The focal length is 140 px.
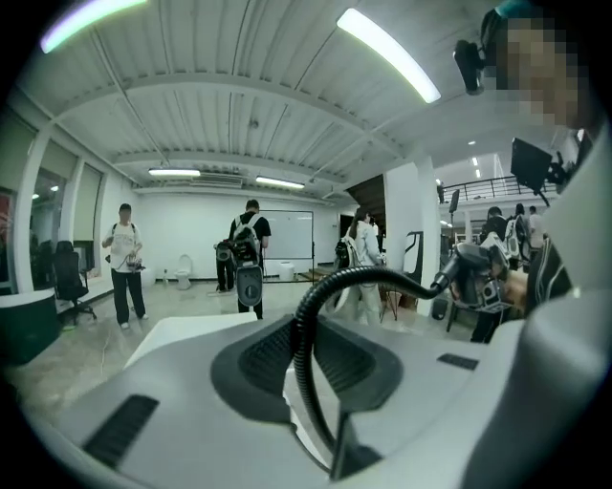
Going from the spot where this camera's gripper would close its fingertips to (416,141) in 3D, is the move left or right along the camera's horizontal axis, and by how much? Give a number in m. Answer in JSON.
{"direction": "right", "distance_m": 1.875}

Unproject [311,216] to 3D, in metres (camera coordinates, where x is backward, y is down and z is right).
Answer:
(-2.596, -0.526, 0.126)

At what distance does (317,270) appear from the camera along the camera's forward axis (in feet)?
14.693

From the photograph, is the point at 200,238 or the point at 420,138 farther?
the point at 200,238

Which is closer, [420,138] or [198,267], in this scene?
[420,138]

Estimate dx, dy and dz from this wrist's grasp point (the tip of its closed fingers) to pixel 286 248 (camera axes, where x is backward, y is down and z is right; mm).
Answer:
(-2428, 16, -328)

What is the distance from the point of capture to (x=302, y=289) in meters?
3.197

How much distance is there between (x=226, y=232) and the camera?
3694 millimetres

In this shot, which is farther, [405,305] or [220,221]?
[220,221]

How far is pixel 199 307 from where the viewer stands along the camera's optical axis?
6.881ft

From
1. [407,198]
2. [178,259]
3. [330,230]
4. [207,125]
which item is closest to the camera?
[207,125]

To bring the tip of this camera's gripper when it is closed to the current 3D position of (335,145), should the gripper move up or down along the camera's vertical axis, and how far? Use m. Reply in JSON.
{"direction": "up", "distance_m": 1.834}

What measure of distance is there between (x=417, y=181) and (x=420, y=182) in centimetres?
52.4

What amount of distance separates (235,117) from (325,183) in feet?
9.383

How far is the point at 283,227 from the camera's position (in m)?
2.516

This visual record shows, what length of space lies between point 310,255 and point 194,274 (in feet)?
10.649

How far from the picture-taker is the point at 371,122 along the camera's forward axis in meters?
1.587

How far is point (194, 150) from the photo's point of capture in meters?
2.052

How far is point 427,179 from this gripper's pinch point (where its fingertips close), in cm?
269.5

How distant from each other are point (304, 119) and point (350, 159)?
1360 mm

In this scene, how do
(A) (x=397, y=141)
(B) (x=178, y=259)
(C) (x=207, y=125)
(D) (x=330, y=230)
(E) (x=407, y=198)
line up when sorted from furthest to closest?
(D) (x=330, y=230)
(B) (x=178, y=259)
(E) (x=407, y=198)
(A) (x=397, y=141)
(C) (x=207, y=125)

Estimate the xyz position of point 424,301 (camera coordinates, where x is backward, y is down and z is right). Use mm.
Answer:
(-1749, 867, 1833)

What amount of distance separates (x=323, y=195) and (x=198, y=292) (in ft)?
14.381

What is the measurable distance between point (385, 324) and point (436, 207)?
71.84 inches

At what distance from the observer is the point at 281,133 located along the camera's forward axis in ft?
6.378

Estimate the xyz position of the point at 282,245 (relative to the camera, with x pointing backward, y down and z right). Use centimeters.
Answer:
(-252.5, 1.8, -38.6)

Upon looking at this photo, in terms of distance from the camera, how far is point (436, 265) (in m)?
1.651
